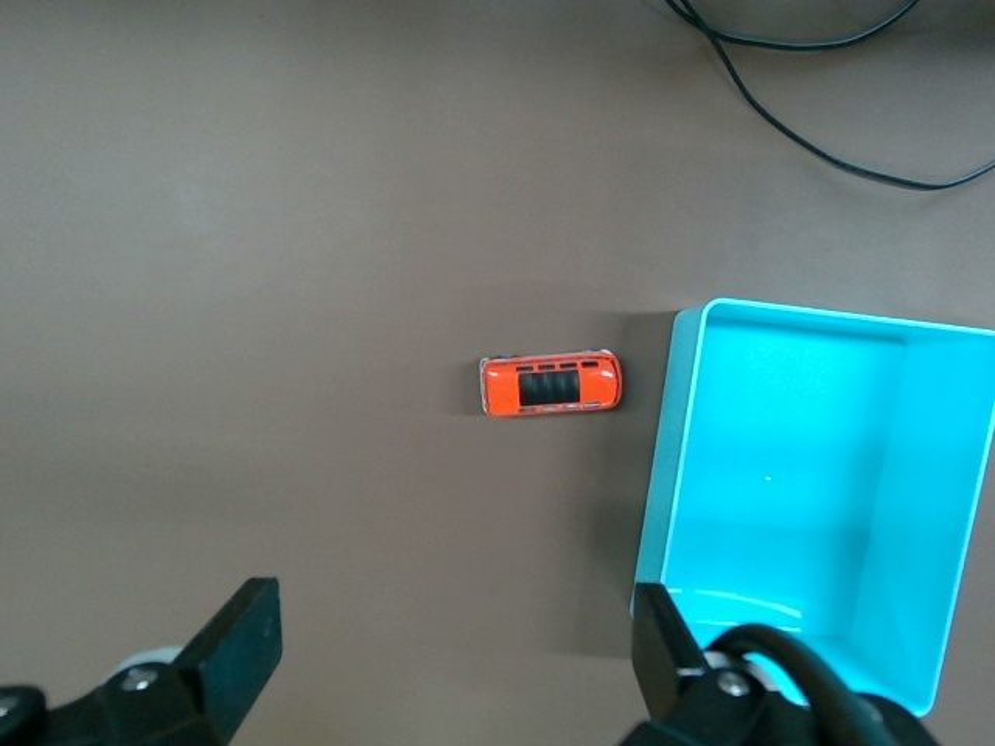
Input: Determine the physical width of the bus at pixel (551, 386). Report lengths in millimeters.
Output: 49 mm.
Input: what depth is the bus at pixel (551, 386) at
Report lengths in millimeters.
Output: 499 mm.
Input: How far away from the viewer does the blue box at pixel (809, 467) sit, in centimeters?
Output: 55.8 cm.
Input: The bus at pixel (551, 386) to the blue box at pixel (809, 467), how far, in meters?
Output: 0.264 m.
